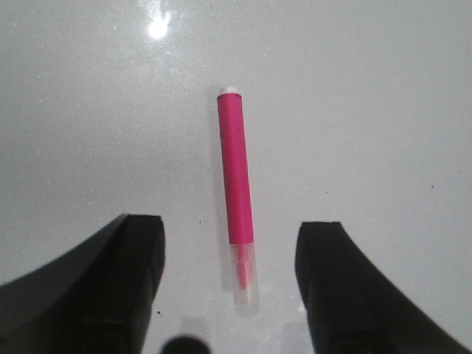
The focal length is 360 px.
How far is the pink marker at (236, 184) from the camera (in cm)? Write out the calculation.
Real span: about 13.6 cm
Endpoints: (228, 87), (247, 304)
Span in the image = sqrt((247 - 228)^2 + (304 - 87)^2) = 218 px
Distance from the camera = focal length * real span / span in the image = 360 * 13.6 / 218 = 22.5 cm
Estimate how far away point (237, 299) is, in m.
0.223
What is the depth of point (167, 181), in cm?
22.8
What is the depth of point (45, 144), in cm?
22.4
